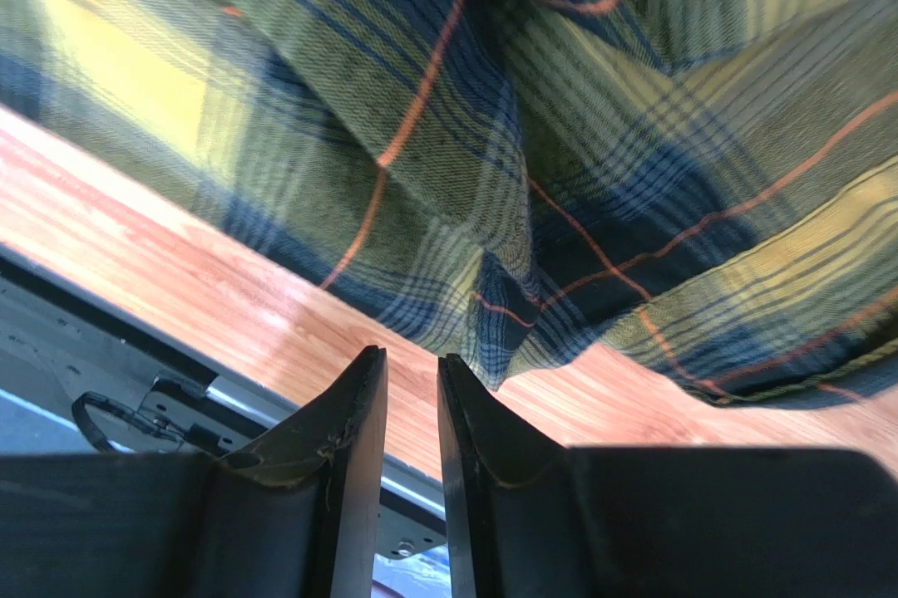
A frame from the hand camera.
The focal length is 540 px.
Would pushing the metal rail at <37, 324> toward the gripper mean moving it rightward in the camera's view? Yes
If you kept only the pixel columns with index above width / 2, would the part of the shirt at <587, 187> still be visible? Yes
